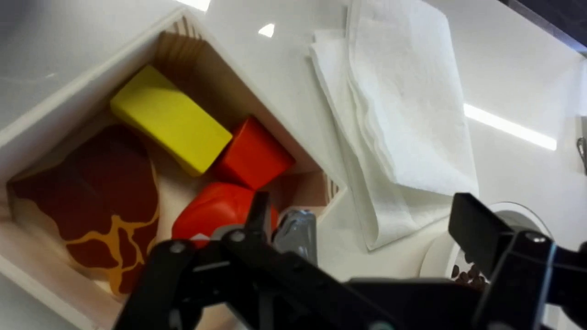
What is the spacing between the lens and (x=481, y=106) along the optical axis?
35.2cm

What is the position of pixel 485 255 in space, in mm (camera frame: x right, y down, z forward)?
(73, 34, 130)

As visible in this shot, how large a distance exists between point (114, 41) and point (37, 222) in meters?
0.11

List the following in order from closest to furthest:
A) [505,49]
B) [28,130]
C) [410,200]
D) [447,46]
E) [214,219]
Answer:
[28,130] → [214,219] → [410,200] → [447,46] → [505,49]

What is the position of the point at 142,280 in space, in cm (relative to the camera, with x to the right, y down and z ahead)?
(-4.2, 3.2, 9.3)

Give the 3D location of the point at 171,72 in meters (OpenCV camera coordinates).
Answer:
(-0.075, -0.057, 0.204)

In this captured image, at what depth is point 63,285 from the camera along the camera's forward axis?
0.15 meters

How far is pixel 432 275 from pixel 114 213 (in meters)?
0.23

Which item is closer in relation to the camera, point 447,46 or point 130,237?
point 130,237

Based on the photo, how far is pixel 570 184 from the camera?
1.366 feet

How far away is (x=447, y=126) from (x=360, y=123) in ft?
0.34

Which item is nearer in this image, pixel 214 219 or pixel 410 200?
pixel 214 219

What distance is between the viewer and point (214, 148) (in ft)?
0.64

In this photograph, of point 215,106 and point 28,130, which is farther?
point 215,106

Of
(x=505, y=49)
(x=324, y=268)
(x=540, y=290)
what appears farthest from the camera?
(x=505, y=49)

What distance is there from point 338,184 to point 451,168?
0.502 ft

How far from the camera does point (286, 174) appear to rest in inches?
9.17

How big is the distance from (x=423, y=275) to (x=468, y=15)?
273 millimetres

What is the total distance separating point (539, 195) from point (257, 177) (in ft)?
1.17

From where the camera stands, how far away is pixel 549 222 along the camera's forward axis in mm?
390

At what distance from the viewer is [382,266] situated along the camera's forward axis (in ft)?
0.91

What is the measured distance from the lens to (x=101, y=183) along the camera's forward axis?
18.5cm

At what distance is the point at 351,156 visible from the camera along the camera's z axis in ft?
0.88
